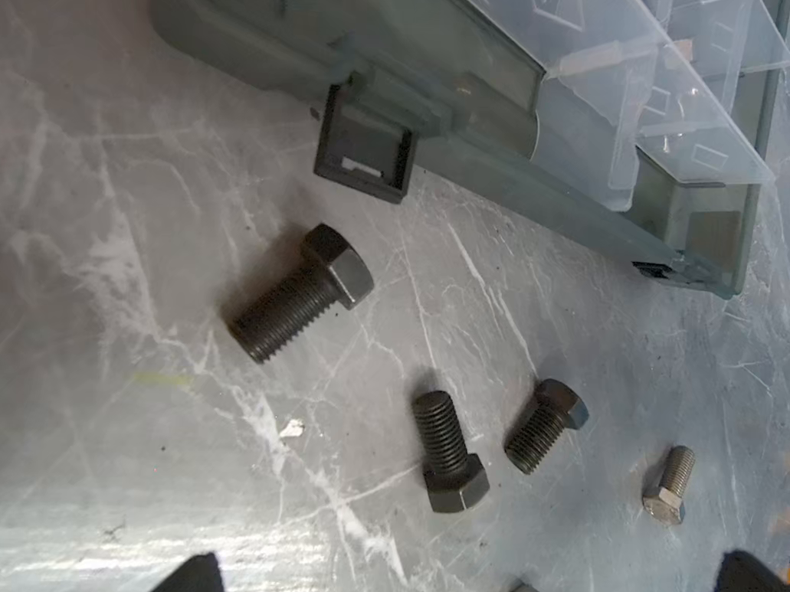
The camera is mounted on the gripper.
[request] For a person facing the camera, which one is on their left, the black screws at x=446, y=452 or the silver screw at x=670, y=483?
[reply] the silver screw
[request] If you subtract the horizontal image position of the black screws at x=446, y=452 from that of the silver screw at x=670, y=483, measured from the left edge, is the result positive?
[reply] yes
